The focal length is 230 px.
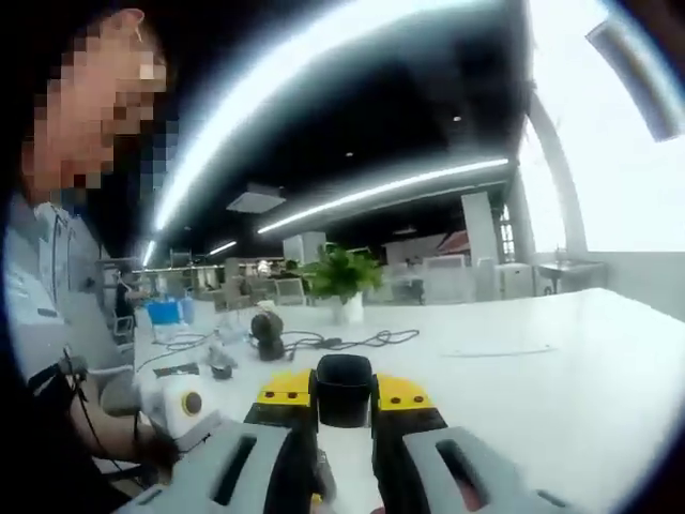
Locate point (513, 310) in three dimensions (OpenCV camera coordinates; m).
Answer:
(0.593, 0.171, 0.680)

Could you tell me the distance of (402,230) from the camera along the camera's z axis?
4689 mm

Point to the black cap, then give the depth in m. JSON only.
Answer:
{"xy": [345, 388], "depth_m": 0.089}

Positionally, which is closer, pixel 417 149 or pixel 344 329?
pixel 344 329

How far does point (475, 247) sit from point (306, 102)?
394.1 centimetres

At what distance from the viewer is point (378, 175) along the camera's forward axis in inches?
137.91

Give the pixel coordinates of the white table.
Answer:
[535,375]

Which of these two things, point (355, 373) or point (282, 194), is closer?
point (355, 373)

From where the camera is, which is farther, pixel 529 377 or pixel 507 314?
pixel 507 314

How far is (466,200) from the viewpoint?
4168mm

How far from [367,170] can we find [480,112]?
75.88 inches

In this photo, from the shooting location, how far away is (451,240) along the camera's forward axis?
4450 mm

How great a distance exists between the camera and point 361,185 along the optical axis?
383.0cm

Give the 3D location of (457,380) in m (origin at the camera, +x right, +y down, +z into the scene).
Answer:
(0.192, 0.214, 0.347)

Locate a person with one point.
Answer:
[26, 284]

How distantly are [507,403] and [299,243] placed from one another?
184.42 inches

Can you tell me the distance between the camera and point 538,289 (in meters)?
1.712

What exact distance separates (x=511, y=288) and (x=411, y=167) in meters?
2.319

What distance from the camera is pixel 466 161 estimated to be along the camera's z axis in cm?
305.2

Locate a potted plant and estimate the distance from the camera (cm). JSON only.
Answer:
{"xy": [345, 281], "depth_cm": 89.2}

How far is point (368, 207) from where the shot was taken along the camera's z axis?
4583 millimetres
